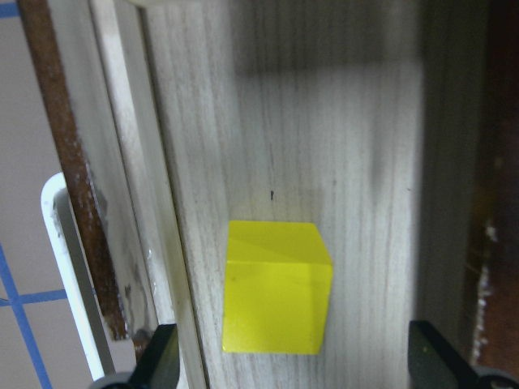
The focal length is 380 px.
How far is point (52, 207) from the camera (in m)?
0.172
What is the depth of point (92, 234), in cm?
13.7
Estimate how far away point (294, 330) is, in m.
0.180
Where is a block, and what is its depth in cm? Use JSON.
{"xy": [278, 269], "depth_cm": 17.0}
